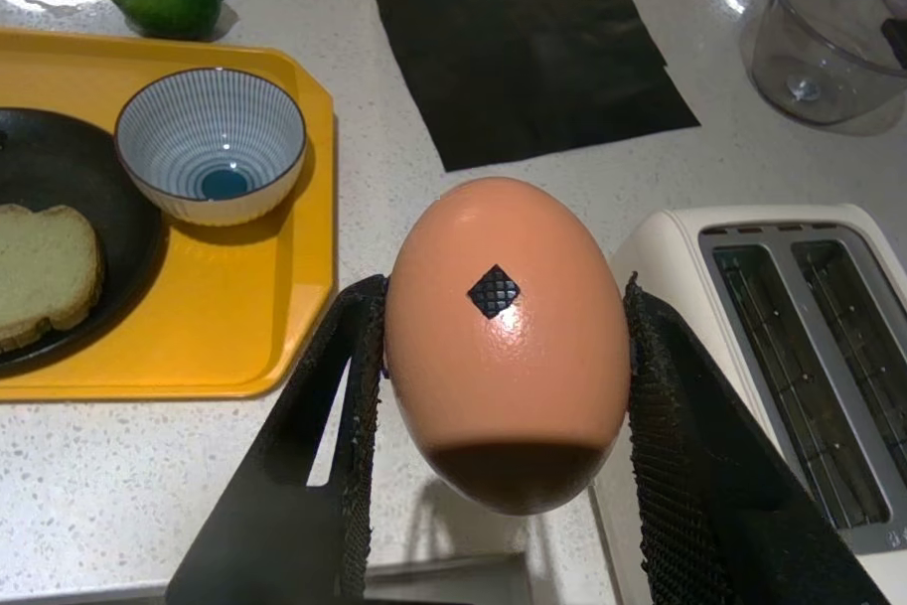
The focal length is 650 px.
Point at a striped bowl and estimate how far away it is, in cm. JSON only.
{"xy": [208, 132], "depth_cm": 44.4}
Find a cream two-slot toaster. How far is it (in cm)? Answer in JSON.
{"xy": [782, 278], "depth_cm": 29.5}
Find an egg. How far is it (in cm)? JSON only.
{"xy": [504, 328], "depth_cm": 10.5}
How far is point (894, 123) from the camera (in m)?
0.607
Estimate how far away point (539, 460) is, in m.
0.106
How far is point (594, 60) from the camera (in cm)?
57.6
